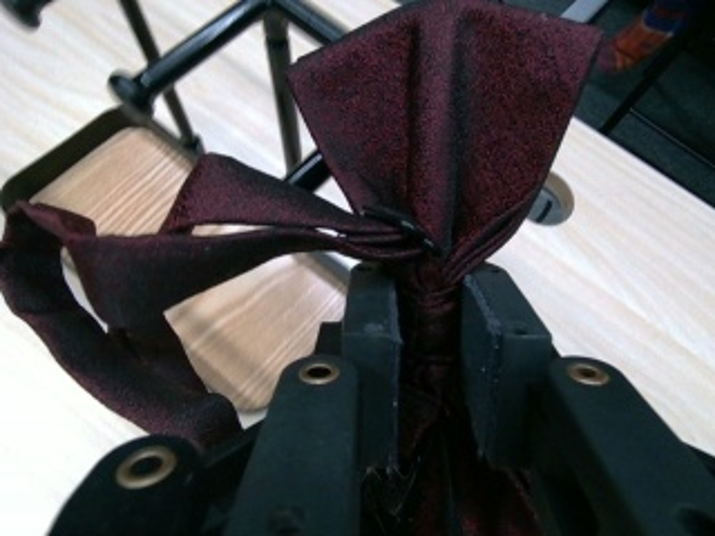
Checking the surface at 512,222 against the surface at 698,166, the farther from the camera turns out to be the surface at 698,166.
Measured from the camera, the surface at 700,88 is 1267 mm away.
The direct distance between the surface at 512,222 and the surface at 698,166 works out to 1374 mm.
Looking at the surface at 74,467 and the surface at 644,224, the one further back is the surface at 644,224.
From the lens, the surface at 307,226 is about 94 mm away.
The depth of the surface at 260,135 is 351 mm.
